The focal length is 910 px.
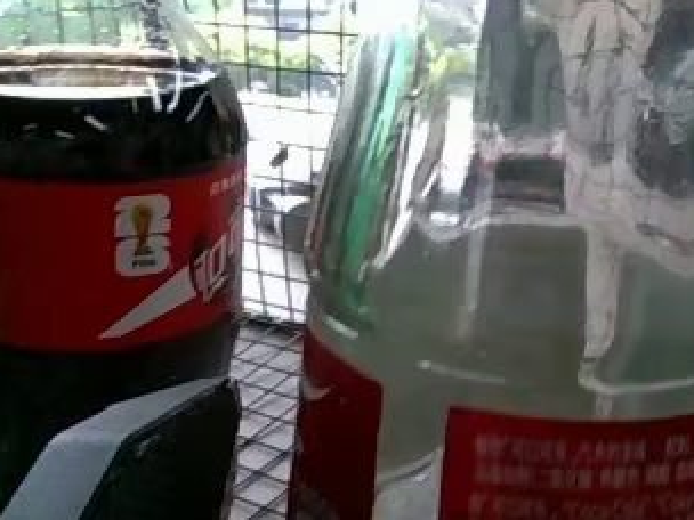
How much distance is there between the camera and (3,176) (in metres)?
0.163

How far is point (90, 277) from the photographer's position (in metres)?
0.168

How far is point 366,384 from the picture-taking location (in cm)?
7.7

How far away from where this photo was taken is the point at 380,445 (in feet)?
0.246

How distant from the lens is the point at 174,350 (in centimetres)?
18.1

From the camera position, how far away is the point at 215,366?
0.195 meters

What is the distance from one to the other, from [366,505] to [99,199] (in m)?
0.103

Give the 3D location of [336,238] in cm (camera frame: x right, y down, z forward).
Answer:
(-0.1, -0.2, 8.7)

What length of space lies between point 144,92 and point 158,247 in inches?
1.08

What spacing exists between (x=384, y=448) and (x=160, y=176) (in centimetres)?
10.4

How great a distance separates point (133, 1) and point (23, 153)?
0.035 metres

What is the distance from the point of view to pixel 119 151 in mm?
164

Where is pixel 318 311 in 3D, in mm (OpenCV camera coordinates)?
(-2, 5, 87)

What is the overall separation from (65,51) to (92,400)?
0.064 meters

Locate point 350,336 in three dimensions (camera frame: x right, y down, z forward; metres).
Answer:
(0.000, 0.007, 0.080)

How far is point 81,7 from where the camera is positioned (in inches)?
6.69

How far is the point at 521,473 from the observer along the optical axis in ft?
0.219
